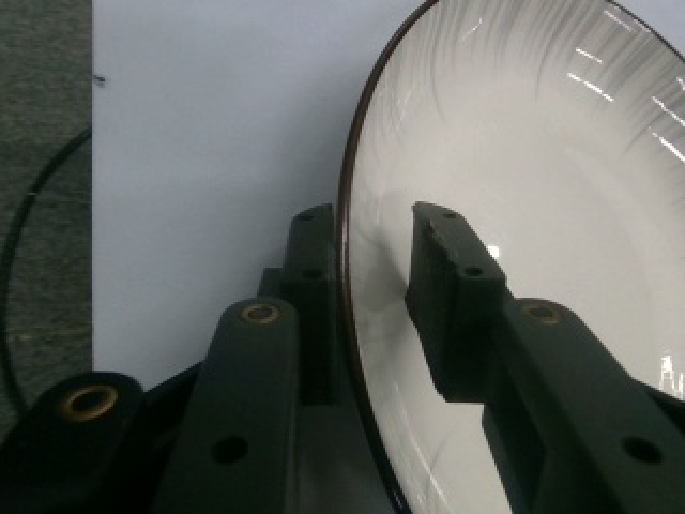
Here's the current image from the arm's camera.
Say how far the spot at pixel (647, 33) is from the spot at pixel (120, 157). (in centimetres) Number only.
16.5
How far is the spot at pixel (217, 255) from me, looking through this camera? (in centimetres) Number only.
10.7
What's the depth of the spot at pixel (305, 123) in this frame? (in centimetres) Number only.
12.6
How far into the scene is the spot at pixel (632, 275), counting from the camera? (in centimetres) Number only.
16.3
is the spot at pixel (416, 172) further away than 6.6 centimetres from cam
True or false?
true
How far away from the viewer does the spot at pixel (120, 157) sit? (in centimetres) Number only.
10.3
